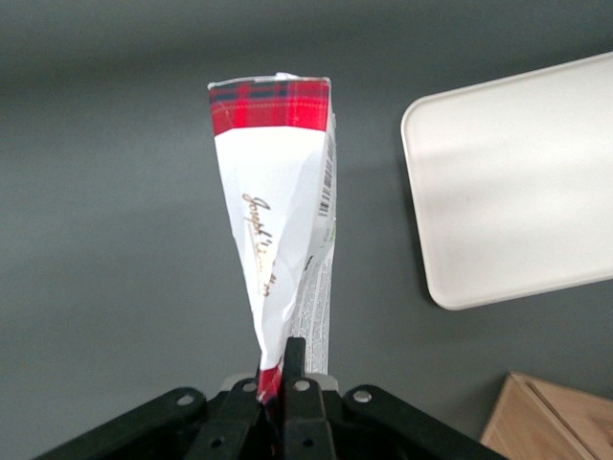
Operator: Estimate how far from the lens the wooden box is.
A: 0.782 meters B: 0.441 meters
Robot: B
